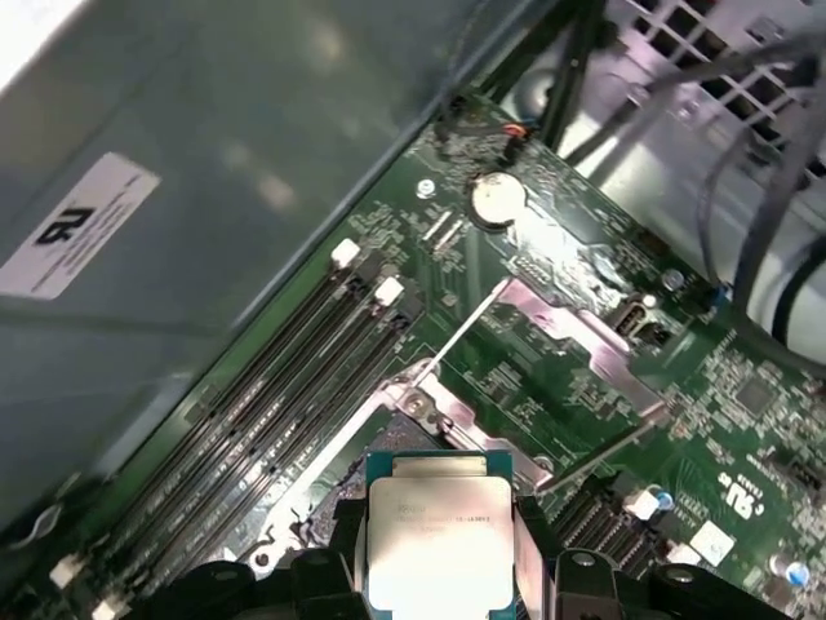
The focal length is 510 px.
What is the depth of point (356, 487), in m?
0.188
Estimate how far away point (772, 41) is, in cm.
17.0
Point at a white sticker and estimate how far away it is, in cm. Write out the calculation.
Location: (713, 543)
Opposite edges: (698, 532), (726, 555)
Span in pixels = √((726 − 698)² + (555 − 532)²) = 36 px
True span ≈ 1.3 cm
Distance = focal length × true span ÷ span in pixels = 510 × 1.3 ÷ 36 = 18.4 cm
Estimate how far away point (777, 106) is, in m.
0.189
